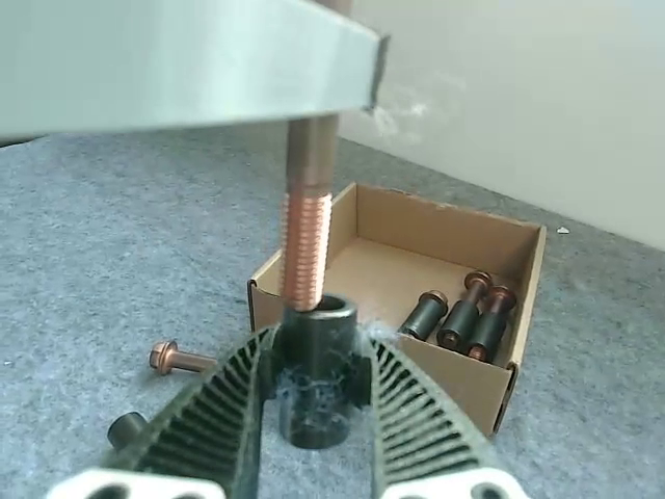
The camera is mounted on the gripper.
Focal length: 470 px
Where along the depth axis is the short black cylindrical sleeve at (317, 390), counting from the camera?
It's about 111 millimetres away.

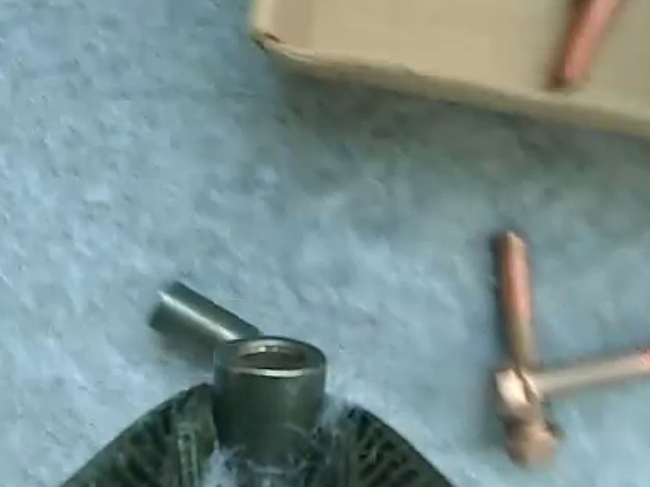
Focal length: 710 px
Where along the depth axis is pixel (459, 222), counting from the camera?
It's about 225 millimetres away.

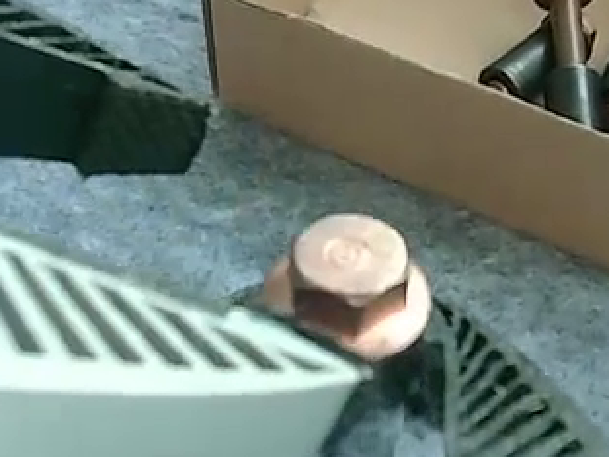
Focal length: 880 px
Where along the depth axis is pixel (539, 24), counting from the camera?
It's about 309 millimetres away.

